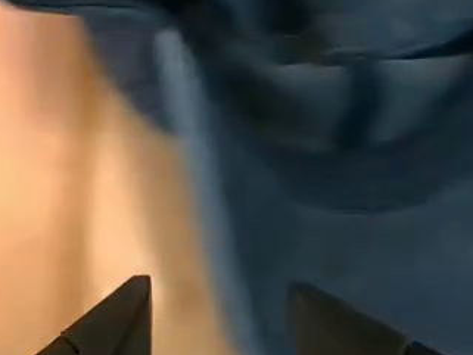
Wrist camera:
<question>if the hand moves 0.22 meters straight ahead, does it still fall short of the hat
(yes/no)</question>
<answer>no</answer>
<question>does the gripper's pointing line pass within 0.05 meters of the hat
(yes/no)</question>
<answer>no</answer>
